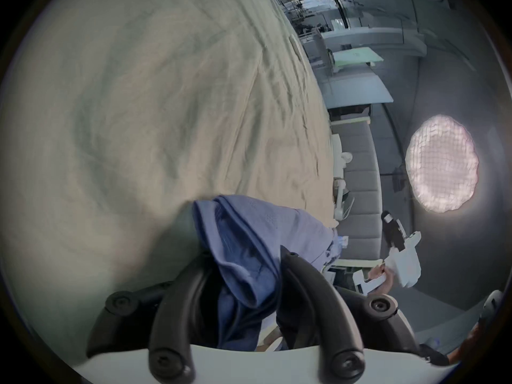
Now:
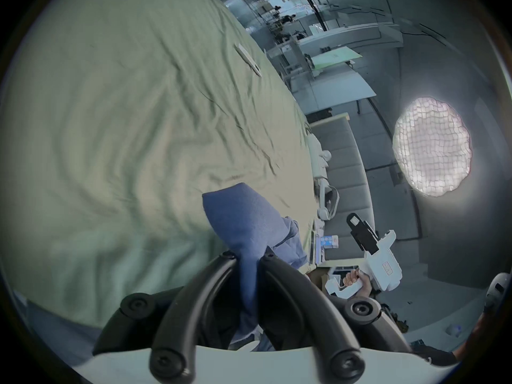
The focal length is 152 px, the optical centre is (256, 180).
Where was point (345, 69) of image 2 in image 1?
[365, 70]
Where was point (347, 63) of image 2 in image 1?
[368, 64]
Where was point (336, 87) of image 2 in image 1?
[353, 86]
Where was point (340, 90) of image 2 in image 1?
[357, 90]
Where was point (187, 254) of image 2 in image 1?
hidden
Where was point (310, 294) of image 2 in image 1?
on the gripper
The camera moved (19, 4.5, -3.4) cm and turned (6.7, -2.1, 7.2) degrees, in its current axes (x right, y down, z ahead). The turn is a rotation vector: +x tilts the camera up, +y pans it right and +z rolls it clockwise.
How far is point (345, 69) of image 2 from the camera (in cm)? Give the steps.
In image 1: (365, 70)
Lens distortion: too large to triangulate
Estimated depth ≈ 270.5 cm
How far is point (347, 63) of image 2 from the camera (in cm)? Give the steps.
In image 1: (368, 64)
Lens distortion: too large to triangulate
Estimated depth ≈ 285.9 cm
